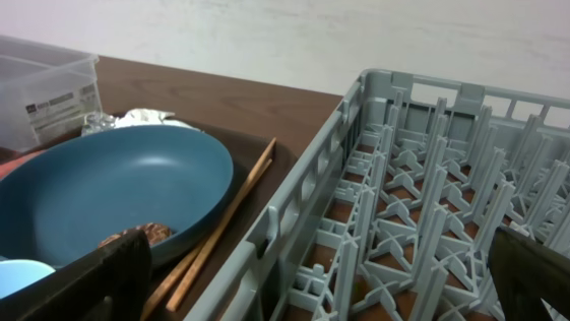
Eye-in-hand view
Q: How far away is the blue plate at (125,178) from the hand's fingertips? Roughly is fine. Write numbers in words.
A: thirty-five centimetres
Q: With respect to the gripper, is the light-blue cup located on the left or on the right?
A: left
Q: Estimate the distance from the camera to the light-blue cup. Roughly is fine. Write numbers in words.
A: eighteen centimetres
